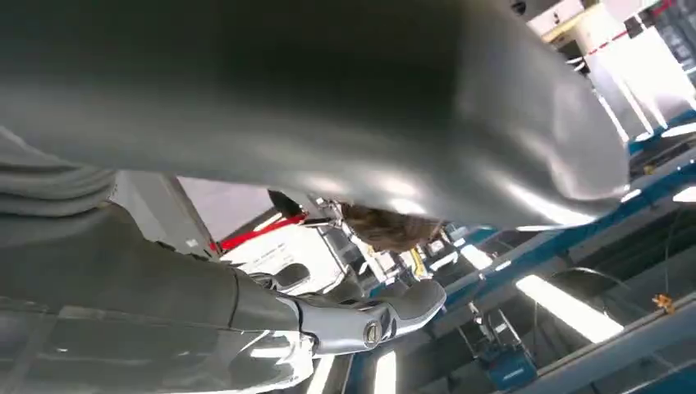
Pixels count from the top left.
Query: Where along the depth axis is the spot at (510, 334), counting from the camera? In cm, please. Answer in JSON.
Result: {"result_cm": 198.2}
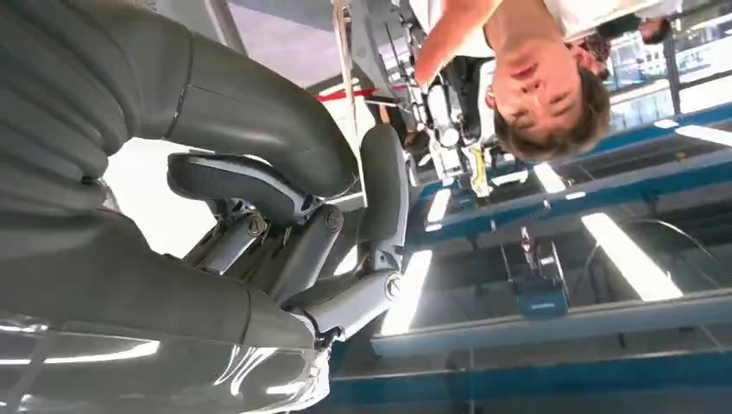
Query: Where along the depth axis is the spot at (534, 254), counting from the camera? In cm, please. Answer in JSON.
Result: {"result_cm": 202.9}
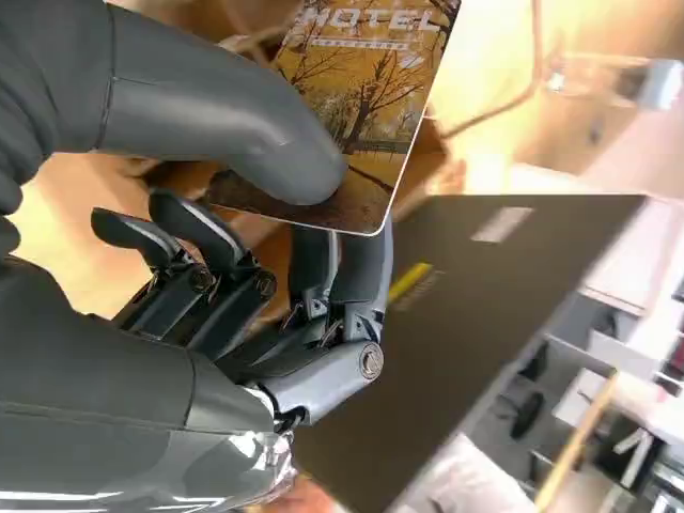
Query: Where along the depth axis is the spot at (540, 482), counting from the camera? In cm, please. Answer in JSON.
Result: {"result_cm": 267.2}
